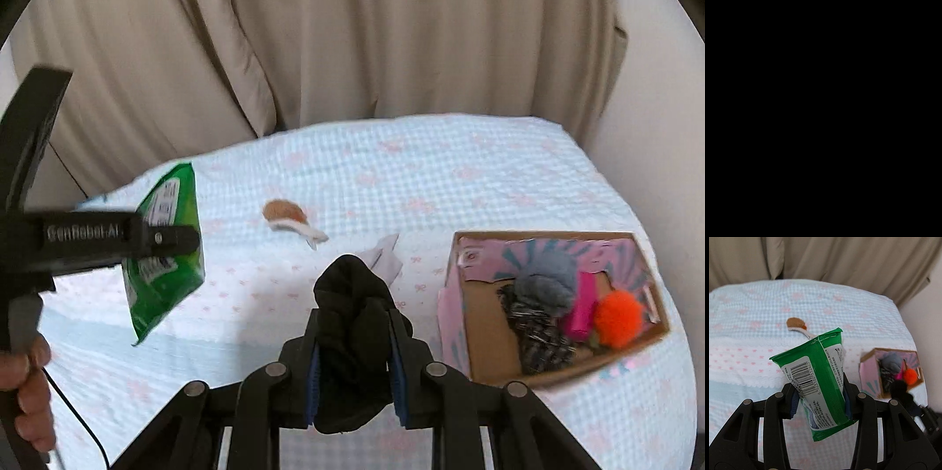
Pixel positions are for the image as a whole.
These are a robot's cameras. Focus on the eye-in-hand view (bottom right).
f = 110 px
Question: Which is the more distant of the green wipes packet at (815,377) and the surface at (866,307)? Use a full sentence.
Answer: Of the green wipes packet at (815,377) and the surface at (866,307), the one farther from the camera is the surface at (866,307).

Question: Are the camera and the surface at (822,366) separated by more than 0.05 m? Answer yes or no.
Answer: Yes.

